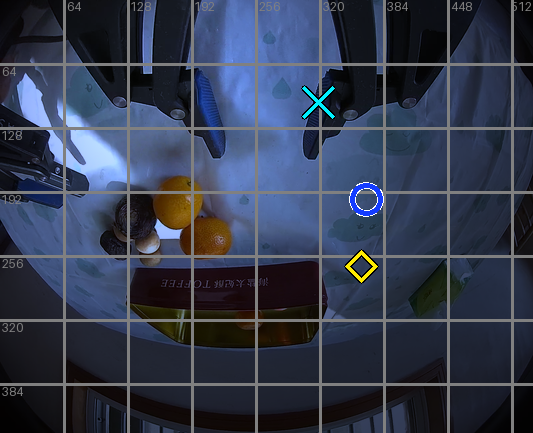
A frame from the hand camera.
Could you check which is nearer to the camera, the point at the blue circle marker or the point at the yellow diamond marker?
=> The point at the blue circle marker.
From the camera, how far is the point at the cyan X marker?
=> 81 millimeters.
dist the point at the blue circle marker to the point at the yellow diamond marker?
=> 107 millimeters.
